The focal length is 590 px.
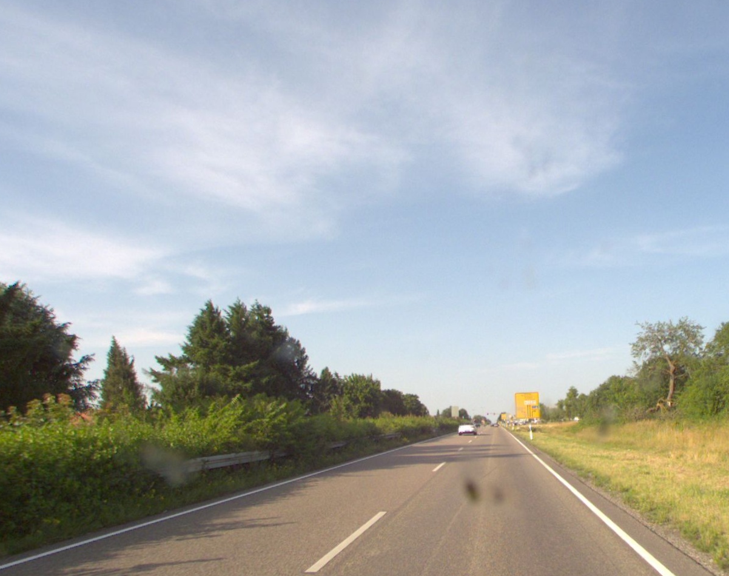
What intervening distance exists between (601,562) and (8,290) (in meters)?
45.2

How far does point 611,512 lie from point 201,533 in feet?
20.0

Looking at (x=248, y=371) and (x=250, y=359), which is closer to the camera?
(x=248, y=371)

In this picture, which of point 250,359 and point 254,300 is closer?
point 250,359

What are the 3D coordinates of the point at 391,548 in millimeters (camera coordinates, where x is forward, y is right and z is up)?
(6629, 297, -3015)

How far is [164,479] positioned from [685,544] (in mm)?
10485

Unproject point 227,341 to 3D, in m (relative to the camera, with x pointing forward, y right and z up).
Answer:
(64.71, -13.42, -5.68)

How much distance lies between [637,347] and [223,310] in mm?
45808

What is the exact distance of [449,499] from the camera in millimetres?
10602

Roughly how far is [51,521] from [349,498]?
16.2ft

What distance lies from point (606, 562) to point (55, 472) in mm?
8128

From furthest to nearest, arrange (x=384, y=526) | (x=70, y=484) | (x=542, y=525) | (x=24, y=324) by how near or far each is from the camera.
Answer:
(x=24, y=324), (x=70, y=484), (x=384, y=526), (x=542, y=525)

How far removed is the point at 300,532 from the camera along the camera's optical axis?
8103 mm

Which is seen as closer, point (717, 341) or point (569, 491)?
point (569, 491)

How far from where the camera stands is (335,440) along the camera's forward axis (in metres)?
24.3

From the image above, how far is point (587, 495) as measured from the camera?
10490 millimetres

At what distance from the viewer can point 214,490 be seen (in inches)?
514

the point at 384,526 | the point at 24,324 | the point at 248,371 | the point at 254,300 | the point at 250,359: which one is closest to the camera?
the point at 384,526

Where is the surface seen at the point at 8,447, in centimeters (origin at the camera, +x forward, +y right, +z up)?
(946, -501, -236)

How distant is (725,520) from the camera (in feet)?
22.7

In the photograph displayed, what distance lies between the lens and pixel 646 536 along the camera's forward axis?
6548mm

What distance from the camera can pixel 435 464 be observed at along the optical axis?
20072 millimetres

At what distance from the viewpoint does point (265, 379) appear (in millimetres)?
61538
